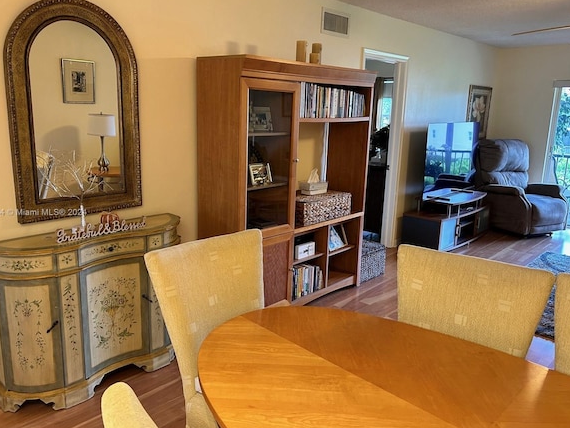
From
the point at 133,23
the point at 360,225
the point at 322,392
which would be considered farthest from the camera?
the point at 360,225

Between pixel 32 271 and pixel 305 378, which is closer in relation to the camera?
pixel 305 378

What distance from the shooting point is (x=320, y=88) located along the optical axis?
334cm

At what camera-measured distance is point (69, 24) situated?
231 cm

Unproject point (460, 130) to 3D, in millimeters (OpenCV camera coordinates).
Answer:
(2020, -962, 5504)

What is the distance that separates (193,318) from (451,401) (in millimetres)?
886

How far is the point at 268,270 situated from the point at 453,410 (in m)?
2.00

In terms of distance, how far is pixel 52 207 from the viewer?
237cm

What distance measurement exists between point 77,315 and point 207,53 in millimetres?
1711

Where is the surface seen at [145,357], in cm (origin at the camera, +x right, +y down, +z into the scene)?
(-77, 79, 263)

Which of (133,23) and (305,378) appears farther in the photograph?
(133,23)

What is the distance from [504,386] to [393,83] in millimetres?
4028

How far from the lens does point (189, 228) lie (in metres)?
3.06

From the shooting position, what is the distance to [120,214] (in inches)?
105

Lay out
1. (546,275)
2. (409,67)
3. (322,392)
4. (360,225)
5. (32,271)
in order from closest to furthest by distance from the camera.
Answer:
1. (322,392)
2. (546,275)
3. (32,271)
4. (360,225)
5. (409,67)

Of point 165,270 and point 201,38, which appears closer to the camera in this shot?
point 165,270

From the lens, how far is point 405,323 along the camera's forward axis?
1723mm

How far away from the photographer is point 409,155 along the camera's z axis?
5196mm

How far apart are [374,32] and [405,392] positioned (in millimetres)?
3694

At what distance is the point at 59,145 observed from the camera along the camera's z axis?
2.35 meters

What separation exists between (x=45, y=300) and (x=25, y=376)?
39 centimetres

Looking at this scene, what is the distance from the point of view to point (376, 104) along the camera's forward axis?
5409mm

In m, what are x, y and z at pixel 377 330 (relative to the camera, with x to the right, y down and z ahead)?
(0.32, 0.40, 1.64)
